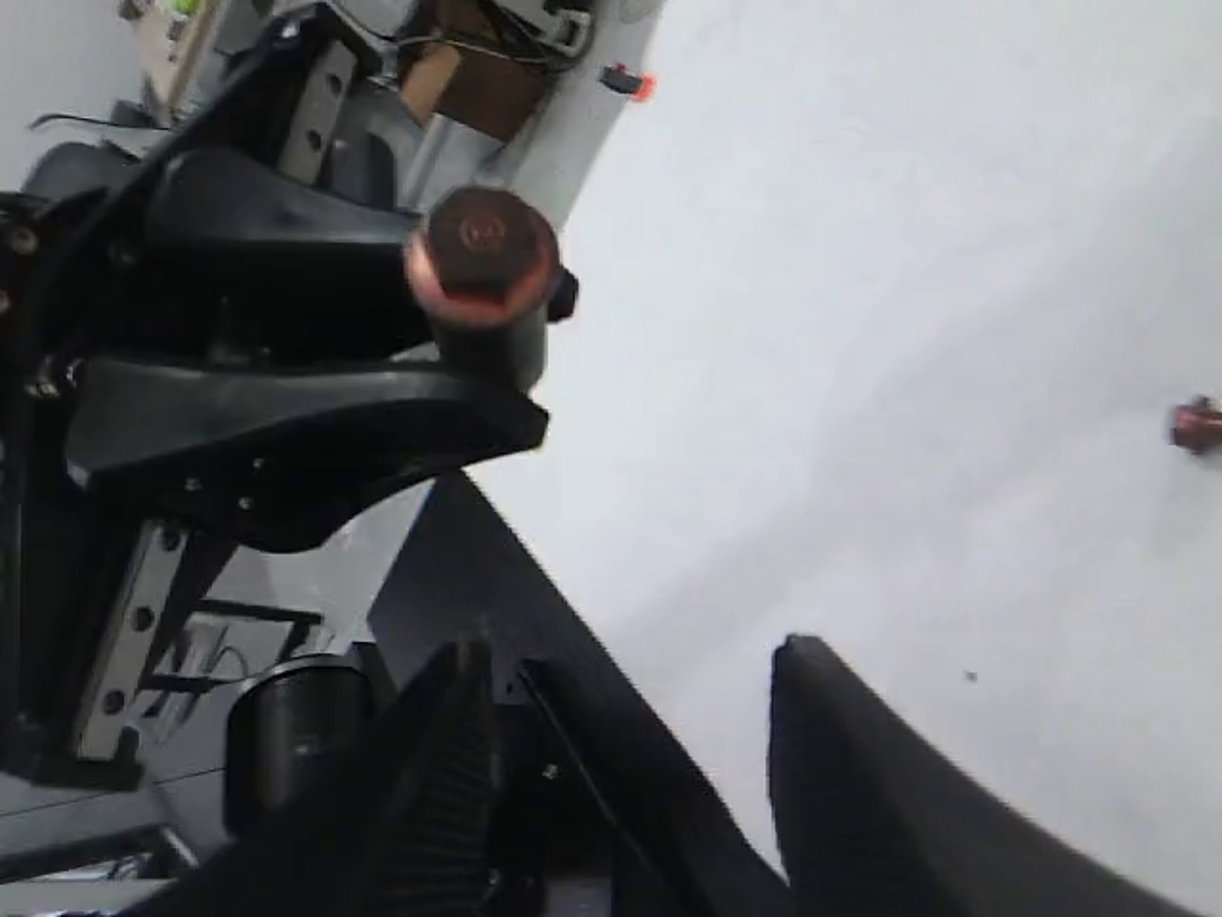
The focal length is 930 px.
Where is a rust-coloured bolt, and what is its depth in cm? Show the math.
Location: (1194, 411)
Edge pixels: (1196, 398), (1196, 453)
Apparent size = 453 - 398 = 55 px
True size ≈ 1.9 cm
Depth = focal length · true size / apparent size = 930 · 1.9 / 55 = 32.1 cm
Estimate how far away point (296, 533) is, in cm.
16.3
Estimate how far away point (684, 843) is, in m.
0.439
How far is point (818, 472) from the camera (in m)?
0.435
